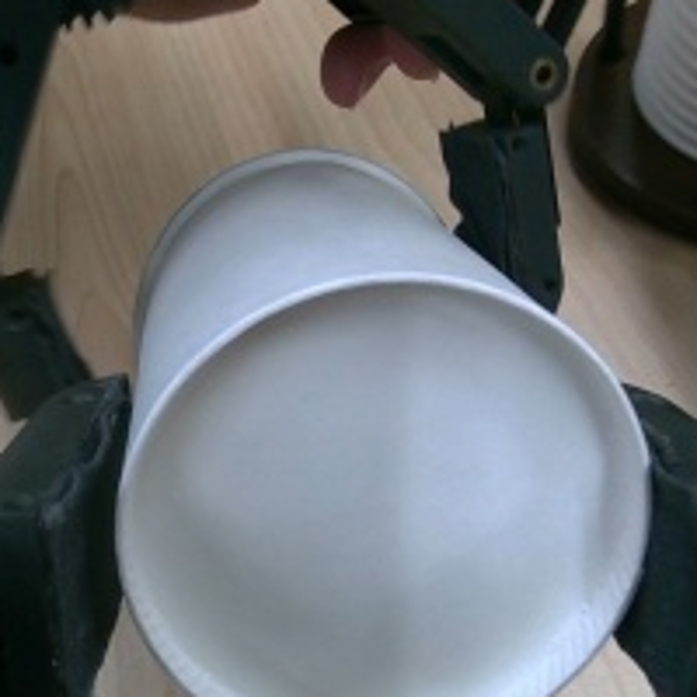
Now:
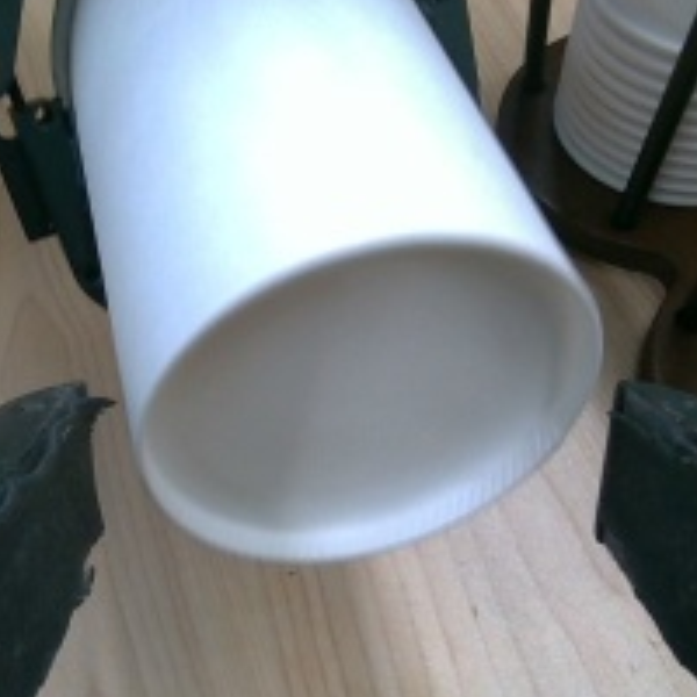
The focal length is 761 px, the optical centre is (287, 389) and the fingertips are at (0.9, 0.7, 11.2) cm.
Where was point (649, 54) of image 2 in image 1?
out of view
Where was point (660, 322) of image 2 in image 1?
out of view
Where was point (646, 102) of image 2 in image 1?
out of view
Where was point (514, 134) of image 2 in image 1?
[590, 105]
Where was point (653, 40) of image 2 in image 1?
out of view
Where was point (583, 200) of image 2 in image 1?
[668, 176]
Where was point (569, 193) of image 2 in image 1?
[651, 168]
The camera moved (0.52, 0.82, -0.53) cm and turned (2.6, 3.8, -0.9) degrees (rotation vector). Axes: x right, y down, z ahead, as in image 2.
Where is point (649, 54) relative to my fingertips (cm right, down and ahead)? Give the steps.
Same point in image 1: out of view, so can't triangulate
Depth by eye ≈ 19.1 cm
Right of the camera = (x - centre x) · depth / focal length = (649 - 287) · 19.1 / 761 = 9.1 cm
Down from the camera = (y - centre y) · depth / focal length = (54 - 389) · 19.1 / 761 = -8.4 cm
From the fingertips = (right, down, depth) - fingertips = (9.1, -8.4, 19.1) - (0.9, 0.7, 11.2) = (8.2, -9.1, 7.9) cm
Between the fingers? no
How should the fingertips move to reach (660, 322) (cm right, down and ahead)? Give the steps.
Same point in image 1: out of view, so can't triangulate
Depth by eye ≈ 20.6 cm
Right of the camera = (x - centre x) · depth / focal length = (660 - 287) · 20.6 / 761 = 10.1 cm
Down from the camera = (y - centre y) · depth / focal length = (322 - 389) · 20.6 / 761 = -1.8 cm
From the fingertips = (right, down, depth) - fingertips = (10.1, -1.8, 20.6) - (0.9, 0.7, 11.2) = (9.2, -2.5, 9.4) cm
Between the fingers? no
